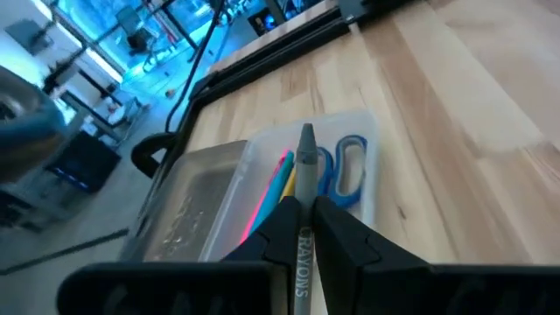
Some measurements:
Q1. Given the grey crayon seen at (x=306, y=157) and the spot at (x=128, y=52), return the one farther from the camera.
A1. spot at (x=128, y=52)

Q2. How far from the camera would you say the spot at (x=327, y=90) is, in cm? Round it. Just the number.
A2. 36

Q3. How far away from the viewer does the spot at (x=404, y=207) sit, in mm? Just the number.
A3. 208

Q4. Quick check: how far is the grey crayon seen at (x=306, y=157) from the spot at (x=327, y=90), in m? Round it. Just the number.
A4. 0.28

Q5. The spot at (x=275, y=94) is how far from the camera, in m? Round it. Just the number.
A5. 0.42

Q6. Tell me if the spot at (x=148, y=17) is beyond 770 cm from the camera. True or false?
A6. False

